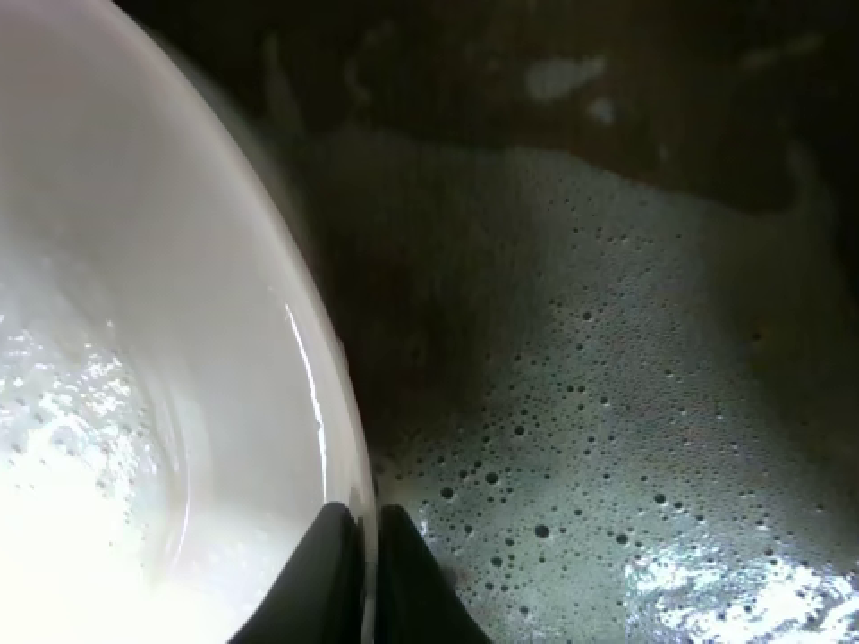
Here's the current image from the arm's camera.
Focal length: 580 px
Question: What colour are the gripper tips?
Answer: Black

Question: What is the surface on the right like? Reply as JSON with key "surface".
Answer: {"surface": "dark, wet and covered with soapy bubbles"}

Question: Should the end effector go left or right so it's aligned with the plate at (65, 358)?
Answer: Left

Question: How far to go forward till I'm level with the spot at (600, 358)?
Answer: Around 1.0 cm

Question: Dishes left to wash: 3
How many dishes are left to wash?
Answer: 3 dishes

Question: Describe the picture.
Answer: A dark gripper is at the rim of a shiny white dish, next to a dark wet surface with foamy, bubbly liquid on it.

